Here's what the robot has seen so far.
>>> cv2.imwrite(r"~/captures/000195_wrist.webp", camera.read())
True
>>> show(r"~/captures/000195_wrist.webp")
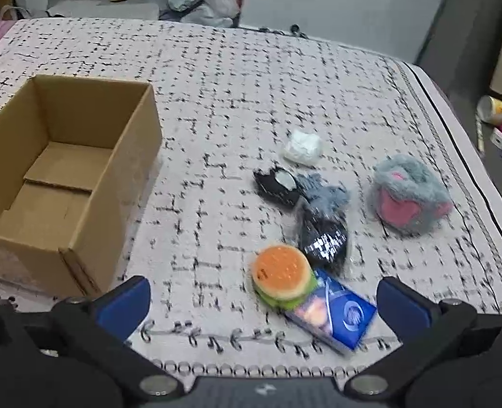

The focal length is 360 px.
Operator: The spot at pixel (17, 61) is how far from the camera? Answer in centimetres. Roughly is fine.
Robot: 51 centimeters.
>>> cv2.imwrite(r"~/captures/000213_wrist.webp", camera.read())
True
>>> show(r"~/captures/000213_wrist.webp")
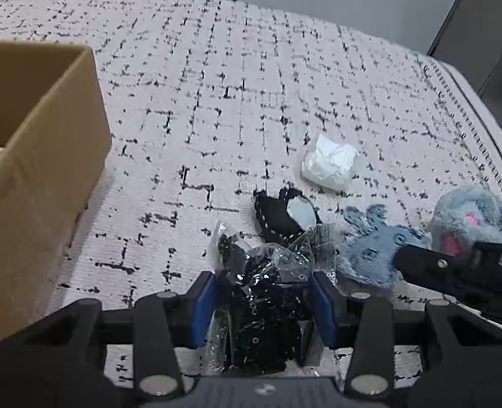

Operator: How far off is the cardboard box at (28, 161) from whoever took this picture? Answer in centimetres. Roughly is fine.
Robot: 13 centimeters.
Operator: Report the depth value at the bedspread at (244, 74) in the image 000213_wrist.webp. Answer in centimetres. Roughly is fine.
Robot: 38 centimeters.
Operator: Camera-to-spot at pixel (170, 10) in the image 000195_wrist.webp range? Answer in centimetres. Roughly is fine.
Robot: 167 centimeters.
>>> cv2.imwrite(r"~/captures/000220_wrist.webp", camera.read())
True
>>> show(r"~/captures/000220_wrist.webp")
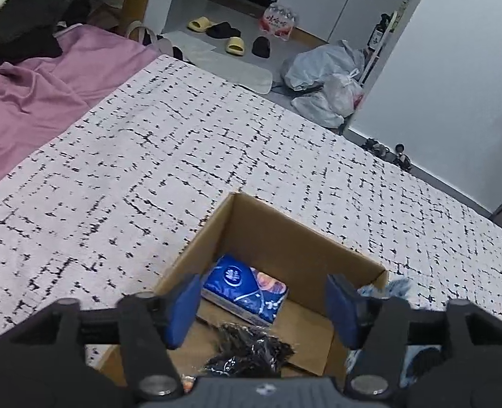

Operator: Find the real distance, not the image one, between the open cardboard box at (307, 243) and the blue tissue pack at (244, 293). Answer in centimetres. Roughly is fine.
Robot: 7 centimeters.
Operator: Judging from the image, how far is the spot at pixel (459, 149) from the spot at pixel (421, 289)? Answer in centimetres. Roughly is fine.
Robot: 132 centimeters.
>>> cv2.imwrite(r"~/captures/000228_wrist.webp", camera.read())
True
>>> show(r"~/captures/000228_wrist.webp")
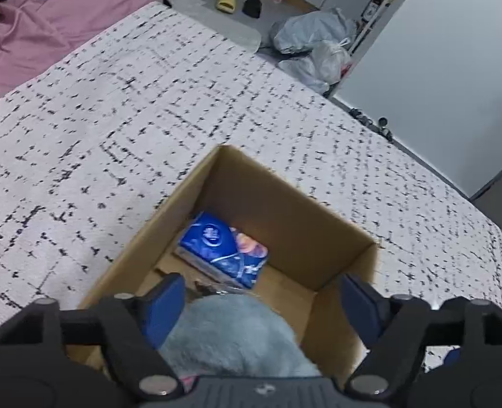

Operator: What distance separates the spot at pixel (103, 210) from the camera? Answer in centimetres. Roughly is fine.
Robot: 30 centimeters.
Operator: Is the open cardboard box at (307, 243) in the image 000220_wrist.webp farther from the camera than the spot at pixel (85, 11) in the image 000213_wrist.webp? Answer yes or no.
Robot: No.
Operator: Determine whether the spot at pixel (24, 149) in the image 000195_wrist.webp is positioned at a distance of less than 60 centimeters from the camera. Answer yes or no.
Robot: Yes.
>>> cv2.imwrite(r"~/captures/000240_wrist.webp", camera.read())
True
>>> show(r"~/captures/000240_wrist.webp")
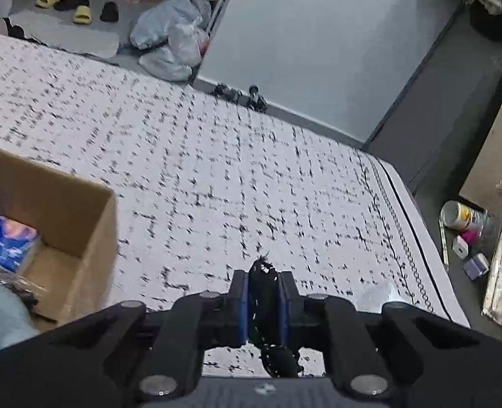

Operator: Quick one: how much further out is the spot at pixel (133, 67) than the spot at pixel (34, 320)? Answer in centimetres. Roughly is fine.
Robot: 126 centimeters.
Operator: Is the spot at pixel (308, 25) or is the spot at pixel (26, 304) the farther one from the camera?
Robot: The spot at pixel (308, 25).
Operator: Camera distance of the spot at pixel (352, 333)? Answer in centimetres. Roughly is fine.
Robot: 8 centimeters.
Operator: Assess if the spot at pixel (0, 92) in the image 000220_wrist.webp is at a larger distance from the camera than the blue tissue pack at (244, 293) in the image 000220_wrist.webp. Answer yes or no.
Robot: Yes.
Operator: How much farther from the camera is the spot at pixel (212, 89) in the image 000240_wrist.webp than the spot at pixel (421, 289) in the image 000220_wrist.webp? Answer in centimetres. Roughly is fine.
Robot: 108 centimeters.
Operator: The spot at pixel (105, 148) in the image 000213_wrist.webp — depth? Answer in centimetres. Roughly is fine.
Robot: 21 centimeters.
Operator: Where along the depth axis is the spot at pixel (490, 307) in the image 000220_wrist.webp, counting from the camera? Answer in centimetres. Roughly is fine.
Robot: 47 centimeters.
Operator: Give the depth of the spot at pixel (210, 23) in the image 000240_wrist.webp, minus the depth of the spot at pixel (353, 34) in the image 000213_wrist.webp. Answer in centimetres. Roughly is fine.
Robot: 96 centimeters.
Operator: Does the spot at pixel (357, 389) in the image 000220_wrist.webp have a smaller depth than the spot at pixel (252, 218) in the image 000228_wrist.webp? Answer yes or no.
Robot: Yes.
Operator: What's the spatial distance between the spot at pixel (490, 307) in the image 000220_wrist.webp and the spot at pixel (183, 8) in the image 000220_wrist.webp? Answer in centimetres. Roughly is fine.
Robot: 252 centimeters.
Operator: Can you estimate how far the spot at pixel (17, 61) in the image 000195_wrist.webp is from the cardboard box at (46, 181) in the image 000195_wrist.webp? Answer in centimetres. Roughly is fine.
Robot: 35 centimeters.
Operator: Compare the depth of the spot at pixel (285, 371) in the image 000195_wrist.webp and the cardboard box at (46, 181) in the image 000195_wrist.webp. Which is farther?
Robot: The cardboard box at (46, 181) in the image 000195_wrist.webp.
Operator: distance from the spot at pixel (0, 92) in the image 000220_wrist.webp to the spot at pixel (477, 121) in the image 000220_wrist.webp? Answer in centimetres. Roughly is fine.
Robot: 169 centimeters.
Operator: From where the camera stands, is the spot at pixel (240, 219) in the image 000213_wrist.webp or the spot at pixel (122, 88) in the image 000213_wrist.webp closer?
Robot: The spot at pixel (240, 219) in the image 000213_wrist.webp.
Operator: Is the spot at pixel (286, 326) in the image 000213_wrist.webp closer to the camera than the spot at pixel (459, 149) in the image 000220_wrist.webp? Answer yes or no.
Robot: Yes.
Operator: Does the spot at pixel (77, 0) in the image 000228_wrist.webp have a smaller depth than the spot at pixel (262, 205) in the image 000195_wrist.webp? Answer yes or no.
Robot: No.
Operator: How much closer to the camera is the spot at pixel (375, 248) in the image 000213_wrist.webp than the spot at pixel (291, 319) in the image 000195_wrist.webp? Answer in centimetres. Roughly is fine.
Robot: 8 centimeters.
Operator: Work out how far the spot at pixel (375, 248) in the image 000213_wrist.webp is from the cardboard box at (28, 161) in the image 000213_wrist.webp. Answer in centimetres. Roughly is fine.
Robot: 21 centimeters.
